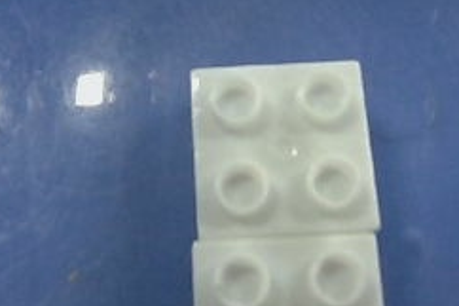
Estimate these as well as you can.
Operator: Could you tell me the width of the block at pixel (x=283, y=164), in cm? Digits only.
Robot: 3
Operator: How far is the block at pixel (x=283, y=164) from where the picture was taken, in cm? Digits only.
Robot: 16
